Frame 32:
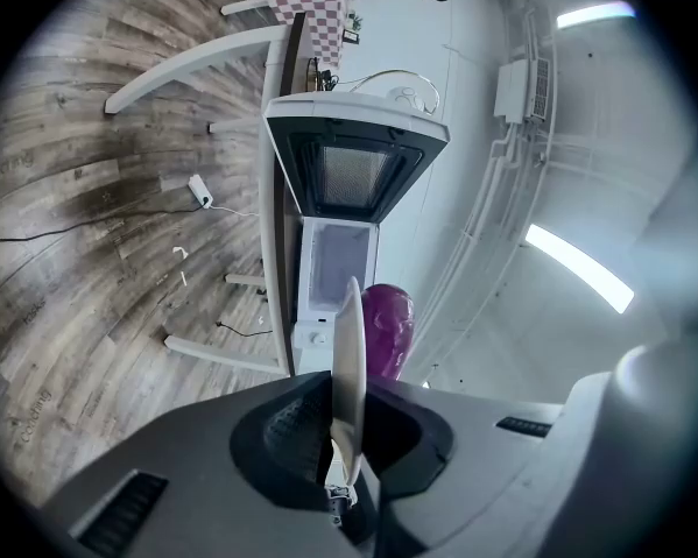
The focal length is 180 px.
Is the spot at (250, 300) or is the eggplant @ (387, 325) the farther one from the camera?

spot at (250, 300)

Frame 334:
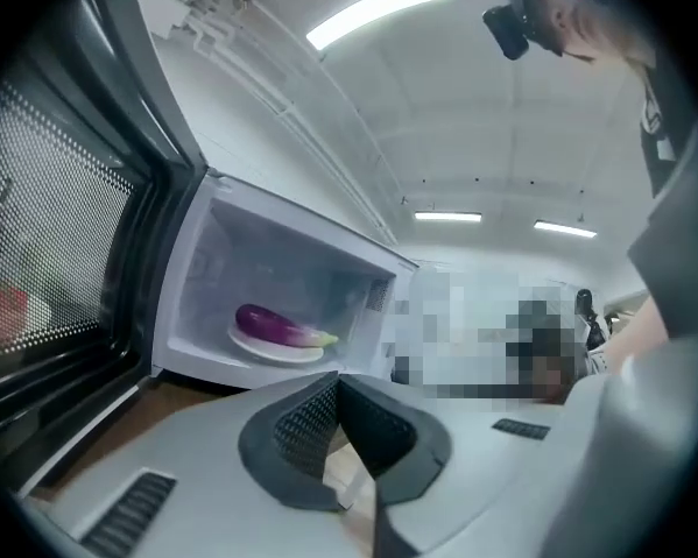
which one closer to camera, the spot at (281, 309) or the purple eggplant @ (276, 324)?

purple eggplant @ (276, 324)

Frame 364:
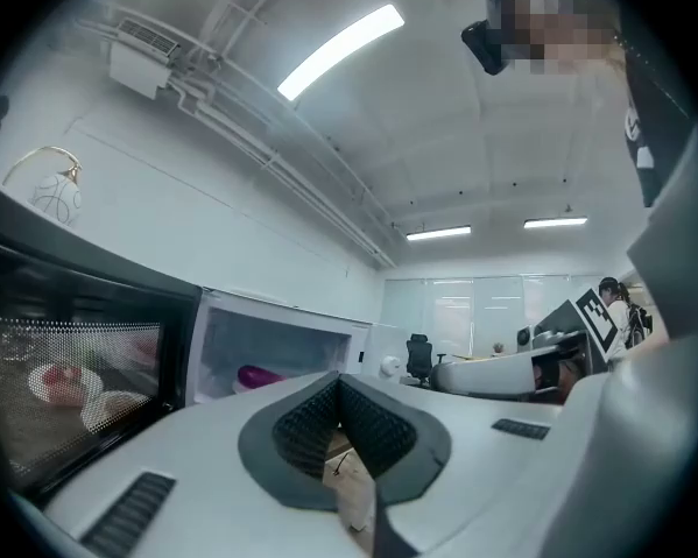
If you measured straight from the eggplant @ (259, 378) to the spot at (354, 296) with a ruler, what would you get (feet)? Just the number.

12

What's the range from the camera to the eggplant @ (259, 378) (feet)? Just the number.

1

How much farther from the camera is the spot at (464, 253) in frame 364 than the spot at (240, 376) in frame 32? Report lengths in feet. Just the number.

7

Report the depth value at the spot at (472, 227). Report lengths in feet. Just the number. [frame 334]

12

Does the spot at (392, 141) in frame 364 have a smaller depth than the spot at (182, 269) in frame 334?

No.

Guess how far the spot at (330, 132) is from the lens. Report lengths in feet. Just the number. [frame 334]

7

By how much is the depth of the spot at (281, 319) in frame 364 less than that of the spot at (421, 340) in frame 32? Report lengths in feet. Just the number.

10

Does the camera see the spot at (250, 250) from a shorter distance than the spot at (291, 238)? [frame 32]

No.

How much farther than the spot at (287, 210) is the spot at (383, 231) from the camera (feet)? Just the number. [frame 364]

5

